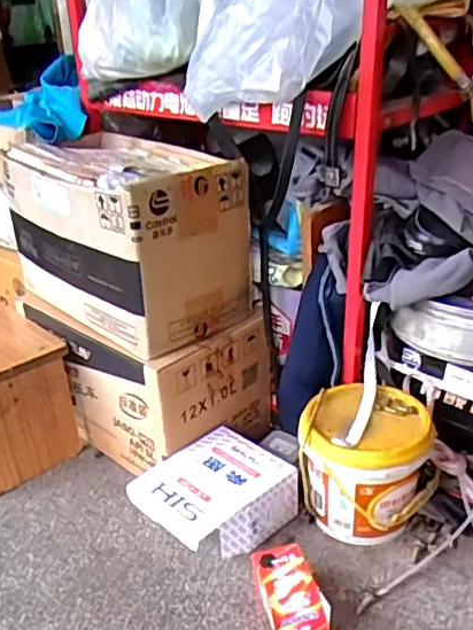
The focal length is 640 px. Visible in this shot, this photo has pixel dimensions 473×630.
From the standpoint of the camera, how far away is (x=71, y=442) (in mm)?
1086

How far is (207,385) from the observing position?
0.952 meters

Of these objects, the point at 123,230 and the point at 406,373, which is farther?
the point at 406,373

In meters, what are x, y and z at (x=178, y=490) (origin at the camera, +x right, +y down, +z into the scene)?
(-0.080, 0.243, 0.865)

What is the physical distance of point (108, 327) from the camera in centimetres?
93.1

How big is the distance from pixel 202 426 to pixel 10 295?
1.746 feet

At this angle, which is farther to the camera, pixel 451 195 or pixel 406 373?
pixel 406 373

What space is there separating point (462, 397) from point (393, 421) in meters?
0.114

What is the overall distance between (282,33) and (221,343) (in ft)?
1.443

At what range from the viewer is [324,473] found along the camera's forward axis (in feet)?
2.817

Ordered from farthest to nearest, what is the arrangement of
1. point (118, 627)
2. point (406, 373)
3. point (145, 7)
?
point (406, 373) > point (145, 7) > point (118, 627)

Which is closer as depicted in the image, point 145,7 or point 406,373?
point 145,7

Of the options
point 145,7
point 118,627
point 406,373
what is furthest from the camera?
point 406,373

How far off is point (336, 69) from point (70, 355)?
575 millimetres

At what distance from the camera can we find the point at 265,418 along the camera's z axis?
108.8 centimetres

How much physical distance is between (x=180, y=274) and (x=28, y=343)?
0.993 ft

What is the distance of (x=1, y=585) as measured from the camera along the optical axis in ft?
2.741

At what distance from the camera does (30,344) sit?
1007 mm

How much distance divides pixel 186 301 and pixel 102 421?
0.284 m

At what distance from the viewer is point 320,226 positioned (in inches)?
36.45

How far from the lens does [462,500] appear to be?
908mm

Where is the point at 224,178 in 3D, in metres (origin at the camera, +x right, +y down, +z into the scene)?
(-0.017, -0.186, 0.893)

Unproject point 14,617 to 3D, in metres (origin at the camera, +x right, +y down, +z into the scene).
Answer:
(-0.286, 0.391, 0.788)
